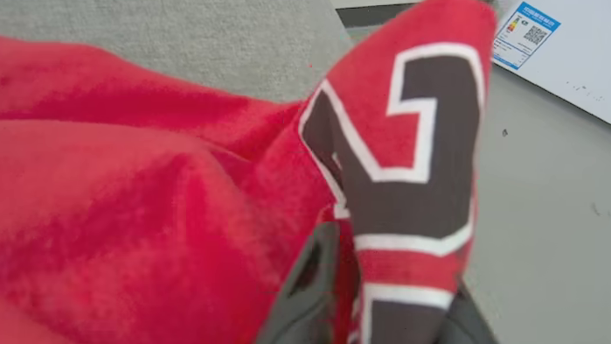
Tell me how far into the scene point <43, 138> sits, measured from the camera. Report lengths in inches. 4.3 in
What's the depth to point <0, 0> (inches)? 6.4 in
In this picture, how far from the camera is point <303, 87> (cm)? 18.2 cm
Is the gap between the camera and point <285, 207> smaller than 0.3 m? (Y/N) Y
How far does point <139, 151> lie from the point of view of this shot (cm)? 11.5 cm
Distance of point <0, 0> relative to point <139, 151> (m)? 0.094 m
